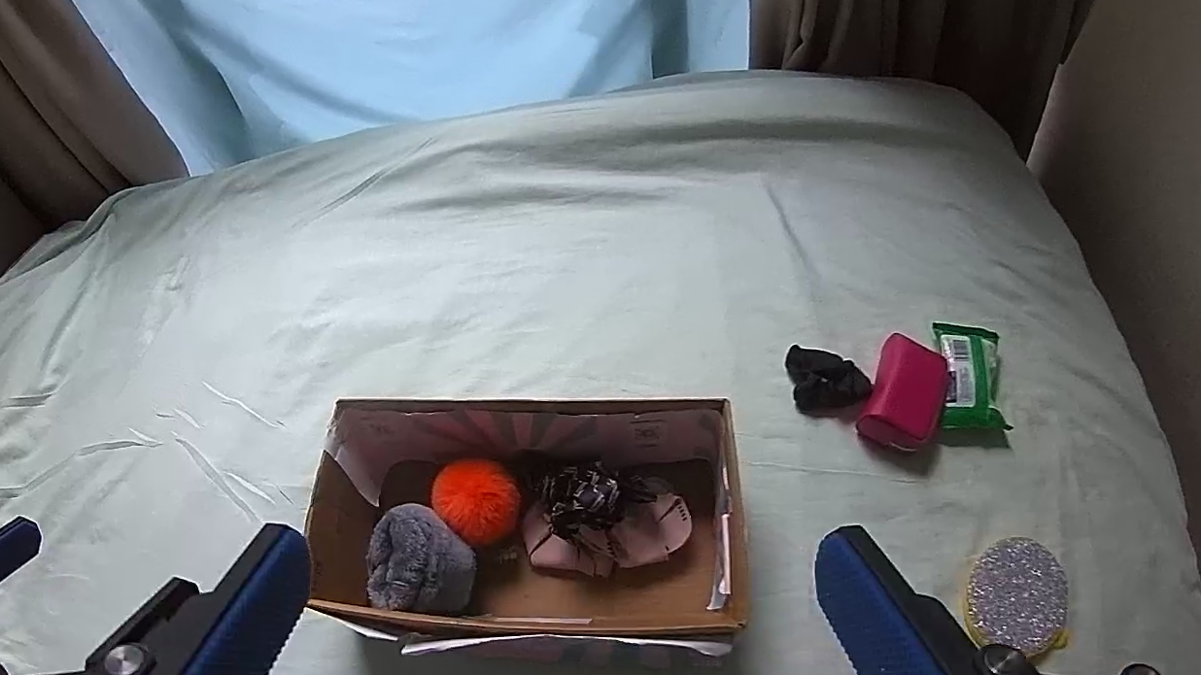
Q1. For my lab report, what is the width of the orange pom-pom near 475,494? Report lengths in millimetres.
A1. About 71 mm.

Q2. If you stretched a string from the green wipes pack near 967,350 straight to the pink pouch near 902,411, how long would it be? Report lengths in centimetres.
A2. About 11.0 cm.

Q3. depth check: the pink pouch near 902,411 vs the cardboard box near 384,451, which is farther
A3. The cardboard box.

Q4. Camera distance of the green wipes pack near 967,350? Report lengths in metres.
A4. About 0.457 m.

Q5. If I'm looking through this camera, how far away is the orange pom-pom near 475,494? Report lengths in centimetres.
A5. About 43.5 cm.

